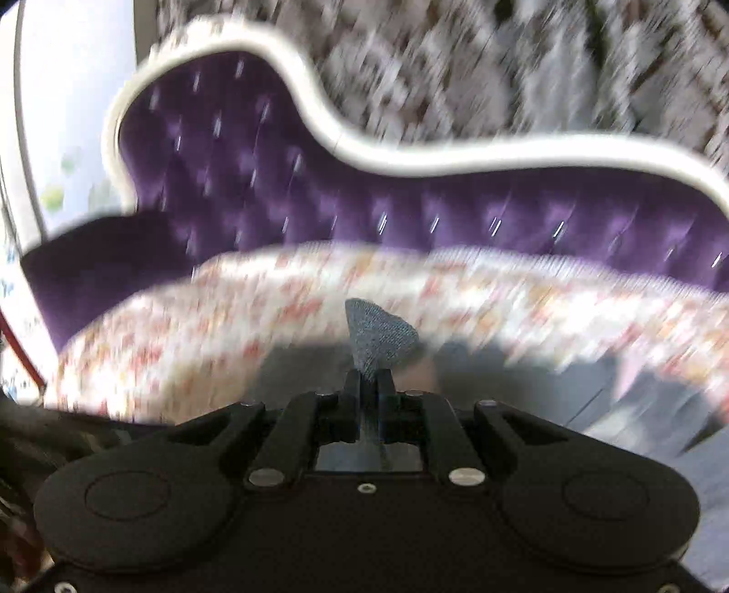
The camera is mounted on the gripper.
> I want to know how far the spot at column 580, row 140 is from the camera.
0.372 m
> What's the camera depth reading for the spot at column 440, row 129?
0.510 m
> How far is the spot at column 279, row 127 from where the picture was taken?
0.549 m
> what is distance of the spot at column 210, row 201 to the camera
0.598 m
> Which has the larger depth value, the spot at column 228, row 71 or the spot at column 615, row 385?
the spot at column 228, row 71
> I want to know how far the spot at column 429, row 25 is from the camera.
0.425 m
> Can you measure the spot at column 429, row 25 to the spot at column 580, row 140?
0.309 m
